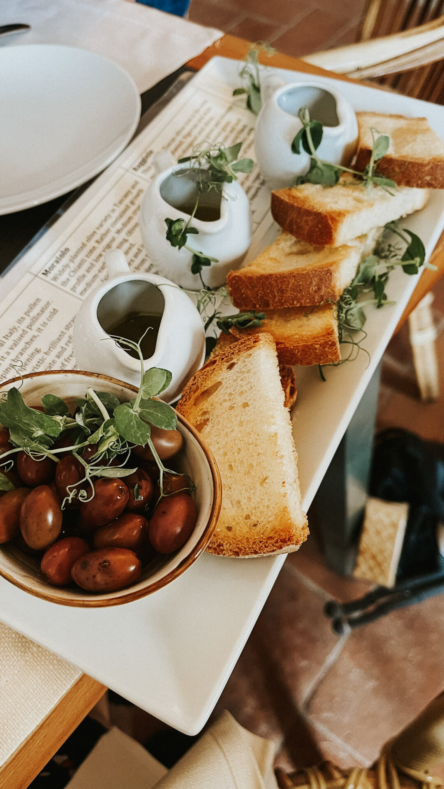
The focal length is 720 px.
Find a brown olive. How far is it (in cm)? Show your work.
Position in the image: (107, 570)
Edge pixels: (71, 575), (141, 564)
Size in pixels = √((141 − 71)² + (575 − 564)²) = 71 px
Real size ≈ 2.7 cm
Distance = focal length × real size ÷ size in pixels = 720 × 2.7 ÷ 71 = 27.4 cm
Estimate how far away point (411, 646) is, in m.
0.657
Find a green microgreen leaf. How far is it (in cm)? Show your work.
Position in the image: (253, 77)
Edge pixels: (248, 108), (259, 41)
Size in pixels = √((259 − 248)² + (108 − 41)²) = 68 px
Real size ≈ 4.7 cm
Distance = focal length × real size ÷ size in pixels = 720 × 4.7 ÷ 68 = 49.8 cm
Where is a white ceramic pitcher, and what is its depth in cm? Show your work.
Position in the image: (135, 301)
Edge pixels: (86, 299), (203, 361)
Size in pixels = √((203 − 86)² + (361 − 299)²) = 132 px
Real size ≈ 6.3 cm
Distance = focal length × real size ÷ size in pixels = 720 × 6.3 ÷ 132 = 34.4 cm
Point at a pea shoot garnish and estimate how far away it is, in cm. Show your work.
Position in the image: (376, 285)
Edge pixels: (321, 376), (409, 231)
Size in pixels = √((409 − 321)² + (376 − 231)²) = 170 px
Real size ≈ 9.6 cm
Distance = focal length × real size ÷ size in pixels = 720 × 9.6 ÷ 170 = 40.7 cm
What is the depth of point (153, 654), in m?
0.308
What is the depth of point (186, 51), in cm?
52.3
